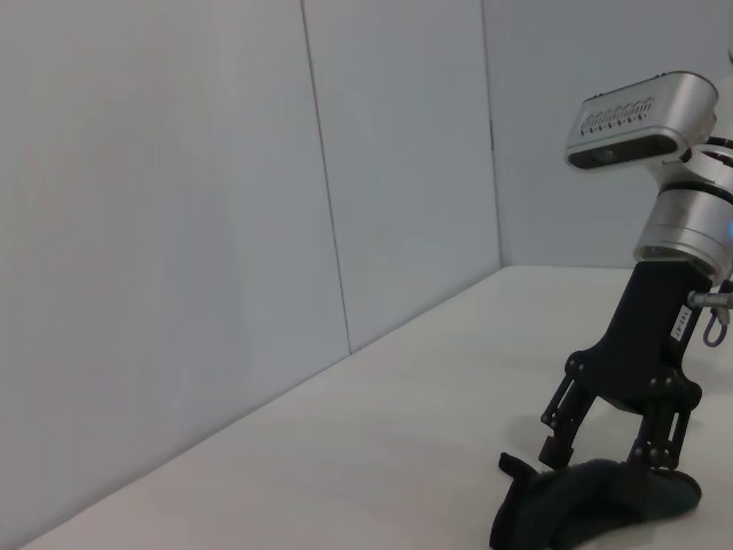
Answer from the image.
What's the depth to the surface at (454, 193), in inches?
It's 37.7 in away.
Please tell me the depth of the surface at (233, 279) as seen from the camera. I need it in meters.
I'd estimate 0.654 m.
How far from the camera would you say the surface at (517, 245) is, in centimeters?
Roughly 106.2 cm.
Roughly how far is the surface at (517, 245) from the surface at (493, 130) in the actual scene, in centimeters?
Around 17.7 cm.
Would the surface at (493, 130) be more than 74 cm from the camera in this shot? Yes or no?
yes
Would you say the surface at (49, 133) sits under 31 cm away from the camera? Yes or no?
no
